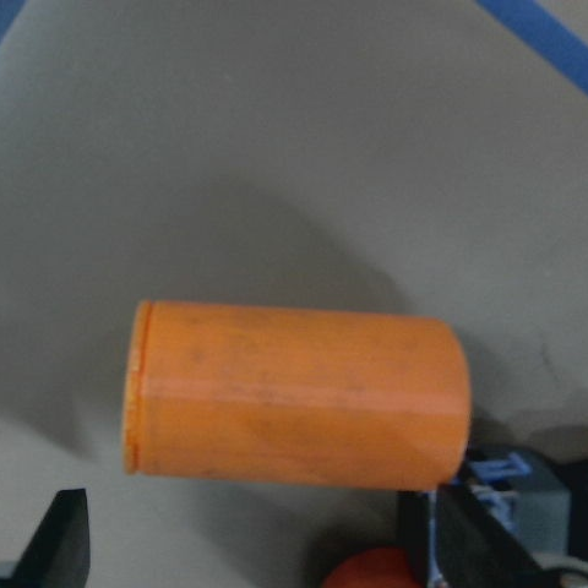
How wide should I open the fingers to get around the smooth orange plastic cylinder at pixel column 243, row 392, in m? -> Approximately 0.042 m.
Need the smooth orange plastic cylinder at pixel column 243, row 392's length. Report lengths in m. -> Approximately 0.081 m.
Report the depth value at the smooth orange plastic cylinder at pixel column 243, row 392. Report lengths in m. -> Approximately 0.131 m.
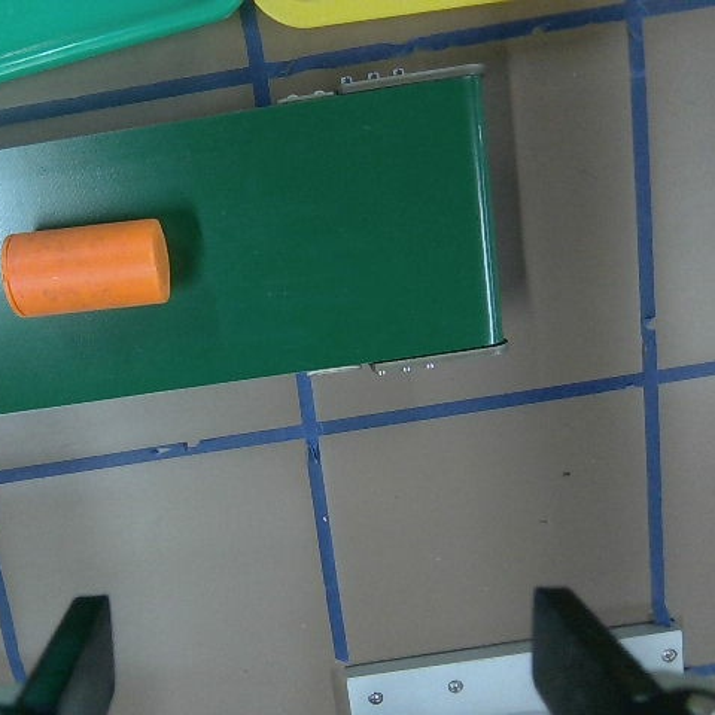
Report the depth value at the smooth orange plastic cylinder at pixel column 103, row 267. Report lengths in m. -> Approximately 0.361 m.
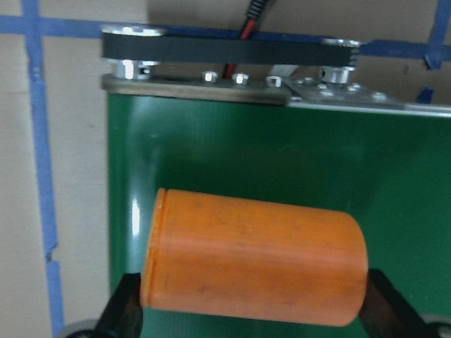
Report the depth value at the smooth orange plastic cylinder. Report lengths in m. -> Approximately 0.140 m.
